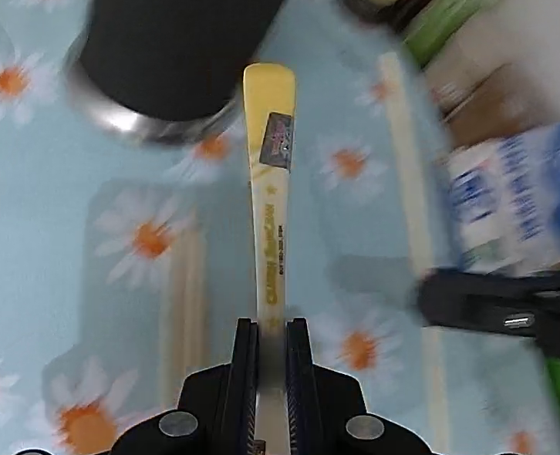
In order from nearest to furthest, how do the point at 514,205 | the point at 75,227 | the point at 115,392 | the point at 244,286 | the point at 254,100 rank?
the point at 254,100 < the point at 115,392 < the point at 75,227 < the point at 244,286 < the point at 514,205

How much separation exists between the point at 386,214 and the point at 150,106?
175mm

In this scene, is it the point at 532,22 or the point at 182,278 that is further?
the point at 532,22

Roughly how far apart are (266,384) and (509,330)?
8.6 centimetres

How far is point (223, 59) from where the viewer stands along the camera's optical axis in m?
0.24

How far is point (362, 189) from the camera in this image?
33.0 cm

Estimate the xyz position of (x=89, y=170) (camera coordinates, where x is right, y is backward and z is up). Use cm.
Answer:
(-10.5, -24.8, 3.1)

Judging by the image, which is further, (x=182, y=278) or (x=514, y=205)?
(x=514, y=205)

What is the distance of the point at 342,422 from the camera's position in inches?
3.26

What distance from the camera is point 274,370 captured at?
0.12 m

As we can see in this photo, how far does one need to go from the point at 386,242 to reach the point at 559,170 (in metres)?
0.15

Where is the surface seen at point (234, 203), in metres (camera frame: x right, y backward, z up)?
(-0.027, -0.279, 0.014)

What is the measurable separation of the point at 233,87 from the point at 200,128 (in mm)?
33

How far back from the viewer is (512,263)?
0.33 m

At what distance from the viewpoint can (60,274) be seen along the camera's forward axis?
0.710ft

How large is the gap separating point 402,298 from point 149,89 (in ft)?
0.66

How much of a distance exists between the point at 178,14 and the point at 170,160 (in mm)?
95

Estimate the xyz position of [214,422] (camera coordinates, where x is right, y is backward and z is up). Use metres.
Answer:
(-0.012, -0.083, -0.036)

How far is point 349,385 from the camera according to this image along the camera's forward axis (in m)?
0.09

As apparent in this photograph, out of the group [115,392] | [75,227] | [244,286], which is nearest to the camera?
[115,392]

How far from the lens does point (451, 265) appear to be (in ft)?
1.10

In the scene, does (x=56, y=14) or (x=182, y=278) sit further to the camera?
(x=56, y=14)

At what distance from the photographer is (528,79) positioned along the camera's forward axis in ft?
1.21
